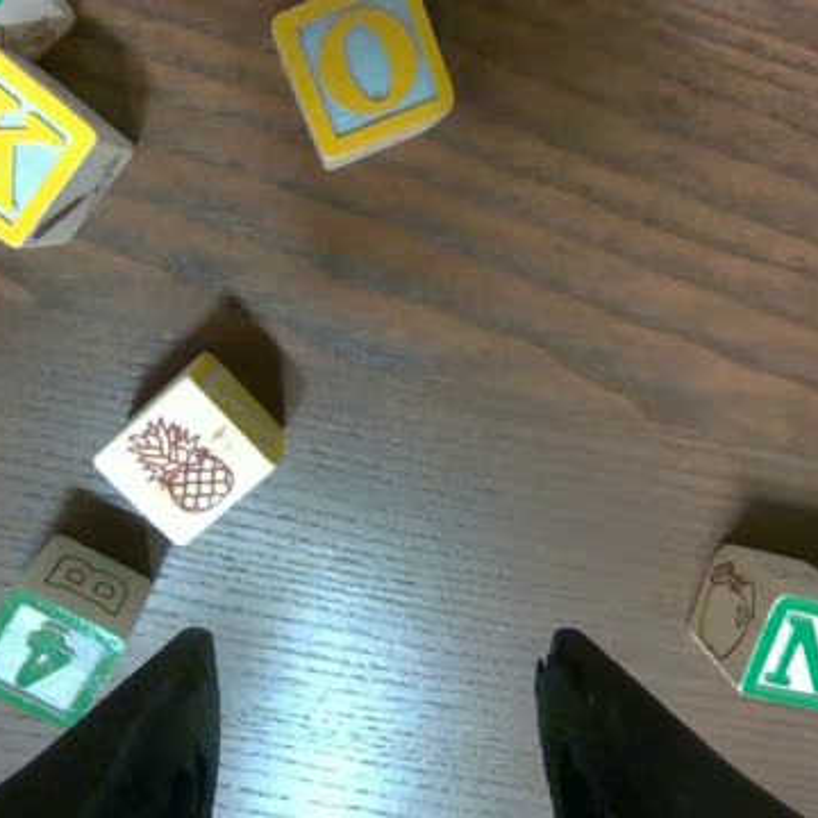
Estimate how much forward motion is left before the fingertips draw level with the pineapple block. Roughly is fine.
=> 3 in
Is the target, the pineapple block, left or right of where the fingers are?
=> left
